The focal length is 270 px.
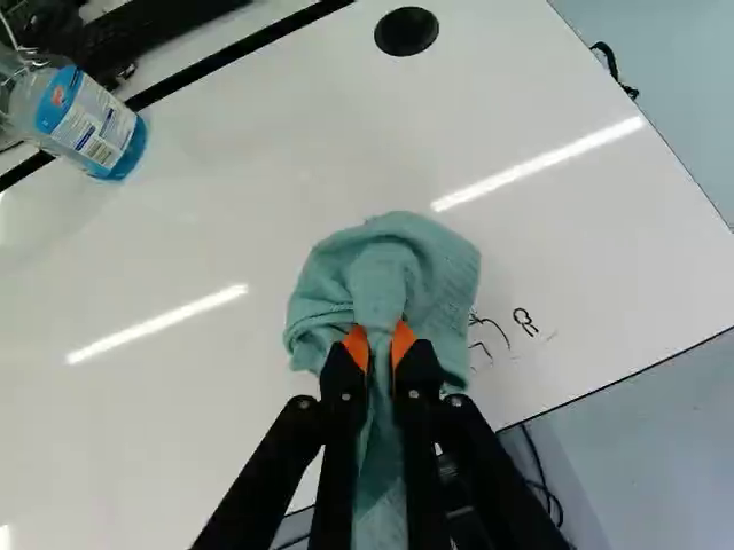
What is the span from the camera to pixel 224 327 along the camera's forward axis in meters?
0.324

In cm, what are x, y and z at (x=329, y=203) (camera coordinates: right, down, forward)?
(-5.9, -10.2, 33.9)

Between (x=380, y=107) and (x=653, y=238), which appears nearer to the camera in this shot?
(x=653, y=238)

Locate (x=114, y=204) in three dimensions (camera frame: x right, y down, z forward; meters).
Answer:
(-0.379, -0.117, 0.385)

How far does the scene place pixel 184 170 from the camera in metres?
0.380

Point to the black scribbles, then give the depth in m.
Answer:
[524,322], 0.281 m

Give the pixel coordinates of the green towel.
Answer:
(443, 269)

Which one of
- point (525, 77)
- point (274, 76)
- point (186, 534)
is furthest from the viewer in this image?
point (274, 76)

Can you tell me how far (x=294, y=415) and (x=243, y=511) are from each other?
37 mm

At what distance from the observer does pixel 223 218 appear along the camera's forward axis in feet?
1.167

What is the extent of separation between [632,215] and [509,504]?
1.122 feet

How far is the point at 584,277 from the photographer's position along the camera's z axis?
28.2cm

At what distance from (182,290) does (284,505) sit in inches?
12.85

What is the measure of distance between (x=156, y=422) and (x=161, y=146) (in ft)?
1.241

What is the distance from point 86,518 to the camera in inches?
11.62

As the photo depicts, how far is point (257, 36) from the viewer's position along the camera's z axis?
0.412m

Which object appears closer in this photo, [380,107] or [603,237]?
[603,237]

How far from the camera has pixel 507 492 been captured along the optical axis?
0.087 m

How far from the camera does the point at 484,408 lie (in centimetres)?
26.9
